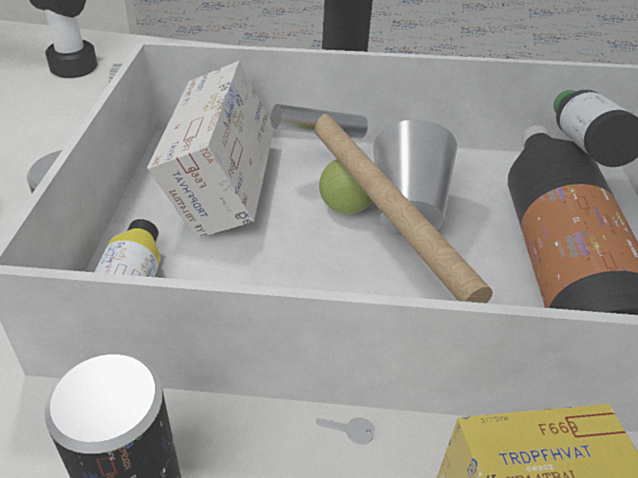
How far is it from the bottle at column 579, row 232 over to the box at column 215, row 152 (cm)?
32.8
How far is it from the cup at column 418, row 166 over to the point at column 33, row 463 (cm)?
42.2
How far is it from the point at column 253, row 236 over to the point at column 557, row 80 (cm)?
39.5
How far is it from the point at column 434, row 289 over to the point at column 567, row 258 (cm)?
12.2
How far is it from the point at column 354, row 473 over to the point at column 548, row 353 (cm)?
16.1
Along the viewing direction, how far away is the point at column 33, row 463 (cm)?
42.9
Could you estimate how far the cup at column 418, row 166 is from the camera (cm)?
59.6
